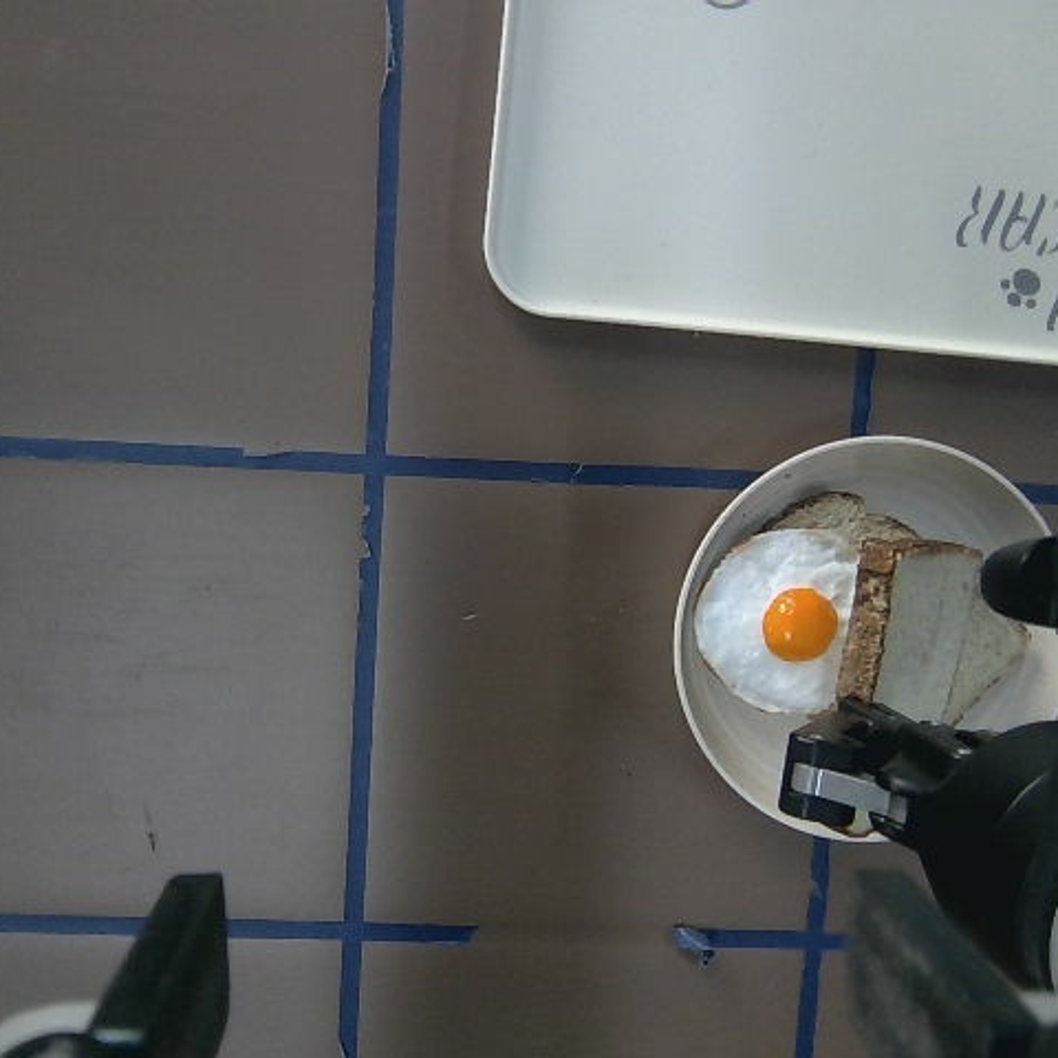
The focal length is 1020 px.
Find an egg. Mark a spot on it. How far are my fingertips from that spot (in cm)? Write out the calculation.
Where the fingertips would meet: at (527, 898), depth ~ 16.0 cm
Egg: at (774, 607), depth ~ 48.6 cm
Forward = object depth - fingertip depth = 48.6 - 16.0 = 32.6 cm
Right of the fingertips ~ 14.2 cm
Down from the fingertips ~ -2.0 cm
Straight-line distance = sqrt(forward**2 + right**2 + down**2) = sqrt(32.6**2 + 14.2**2 + (-2.0)**2) = 35.6 cm
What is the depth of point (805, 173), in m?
0.50
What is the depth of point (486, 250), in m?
0.49
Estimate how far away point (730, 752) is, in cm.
50.6
